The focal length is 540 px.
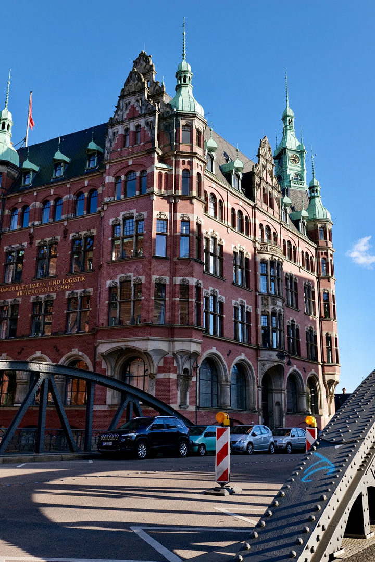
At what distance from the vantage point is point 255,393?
3578 cm

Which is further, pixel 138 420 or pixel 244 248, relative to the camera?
pixel 244 248

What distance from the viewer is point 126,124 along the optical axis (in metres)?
34.0

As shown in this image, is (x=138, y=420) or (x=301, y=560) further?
(x=138, y=420)

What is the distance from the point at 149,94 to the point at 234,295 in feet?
46.6

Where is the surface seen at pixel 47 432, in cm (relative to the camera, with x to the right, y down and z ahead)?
(-826, 890, 3164)

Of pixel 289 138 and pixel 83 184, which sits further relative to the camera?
pixel 289 138

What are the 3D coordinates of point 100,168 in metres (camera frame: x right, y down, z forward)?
(-5.72, -7.41, 35.50)

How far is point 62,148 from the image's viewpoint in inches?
1661

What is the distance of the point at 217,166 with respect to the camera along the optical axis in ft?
127

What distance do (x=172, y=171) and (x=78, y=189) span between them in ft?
25.5

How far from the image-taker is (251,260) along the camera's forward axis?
3897 centimetres

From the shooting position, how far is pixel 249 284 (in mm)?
38406

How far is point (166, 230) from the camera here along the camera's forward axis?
31359mm

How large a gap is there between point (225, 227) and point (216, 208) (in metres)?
1.46

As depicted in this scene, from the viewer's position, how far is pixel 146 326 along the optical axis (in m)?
29.2

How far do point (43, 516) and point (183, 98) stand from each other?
3015 centimetres

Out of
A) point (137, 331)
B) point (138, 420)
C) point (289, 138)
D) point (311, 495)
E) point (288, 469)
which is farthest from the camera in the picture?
point (289, 138)

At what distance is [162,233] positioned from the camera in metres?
31.2

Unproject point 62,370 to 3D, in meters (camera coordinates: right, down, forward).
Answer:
(-4.40, 3.14, 18.88)

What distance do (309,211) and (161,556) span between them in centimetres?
5045

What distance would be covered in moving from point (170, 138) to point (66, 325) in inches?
528

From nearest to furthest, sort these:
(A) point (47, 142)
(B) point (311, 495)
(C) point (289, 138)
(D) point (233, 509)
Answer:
(B) point (311, 495) → (D) point (233, 509) → (A) point (47, 142) → (C) point (289, 138)
